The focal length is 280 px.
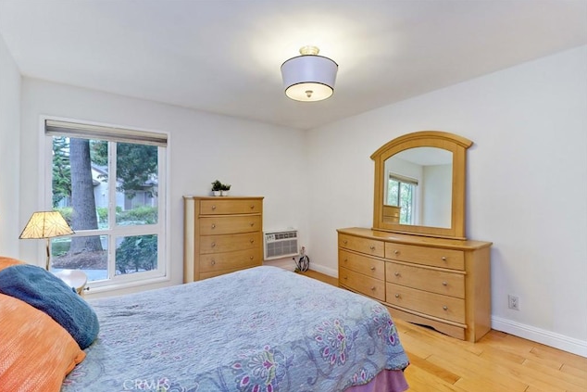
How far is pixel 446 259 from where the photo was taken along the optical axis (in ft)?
8.28

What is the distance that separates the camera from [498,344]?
237 centimetres

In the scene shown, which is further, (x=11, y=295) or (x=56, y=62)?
(x=56, y=62)

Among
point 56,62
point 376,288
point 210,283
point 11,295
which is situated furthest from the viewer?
point 376,288

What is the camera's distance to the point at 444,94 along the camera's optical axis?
118 inches

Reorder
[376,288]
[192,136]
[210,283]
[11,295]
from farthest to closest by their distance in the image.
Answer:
[192,136], [376,288], [210,283], [11,295]

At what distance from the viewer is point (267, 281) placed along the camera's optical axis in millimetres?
2050

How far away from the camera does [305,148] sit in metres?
4.84

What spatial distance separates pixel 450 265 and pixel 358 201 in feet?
5.33

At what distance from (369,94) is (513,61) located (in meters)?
1.26

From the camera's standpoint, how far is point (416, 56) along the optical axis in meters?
2.29

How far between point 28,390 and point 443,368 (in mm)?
2343

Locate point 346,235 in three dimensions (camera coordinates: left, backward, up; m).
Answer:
(-0.65, -3.46, -0.49)

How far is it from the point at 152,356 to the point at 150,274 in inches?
102

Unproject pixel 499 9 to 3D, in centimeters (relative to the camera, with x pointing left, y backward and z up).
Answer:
(-127, -172, 114)

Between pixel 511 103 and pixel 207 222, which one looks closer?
pixel 511 103

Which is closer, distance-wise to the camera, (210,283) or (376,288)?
(210,283)

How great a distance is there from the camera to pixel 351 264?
133 inches

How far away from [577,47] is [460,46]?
0.93 meters

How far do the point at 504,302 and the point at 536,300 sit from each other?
24cm

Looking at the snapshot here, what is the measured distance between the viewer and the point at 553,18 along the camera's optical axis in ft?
5.94

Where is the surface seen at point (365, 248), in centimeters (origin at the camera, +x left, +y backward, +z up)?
(-81, -319, -60)

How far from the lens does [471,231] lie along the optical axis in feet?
9.20
